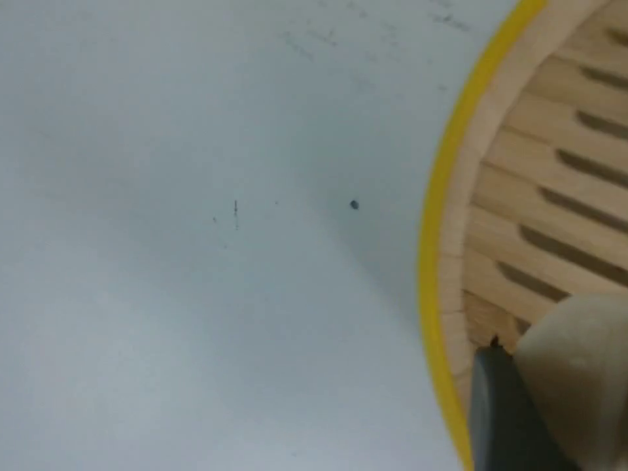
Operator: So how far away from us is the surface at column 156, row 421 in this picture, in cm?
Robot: 29.0
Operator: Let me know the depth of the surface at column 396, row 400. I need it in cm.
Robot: 23.4
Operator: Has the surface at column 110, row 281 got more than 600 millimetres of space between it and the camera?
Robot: no
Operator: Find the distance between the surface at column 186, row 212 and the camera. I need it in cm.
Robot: 30.0
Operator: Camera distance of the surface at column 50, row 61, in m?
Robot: 0.367
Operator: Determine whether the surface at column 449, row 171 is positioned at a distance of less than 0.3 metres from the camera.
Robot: yes
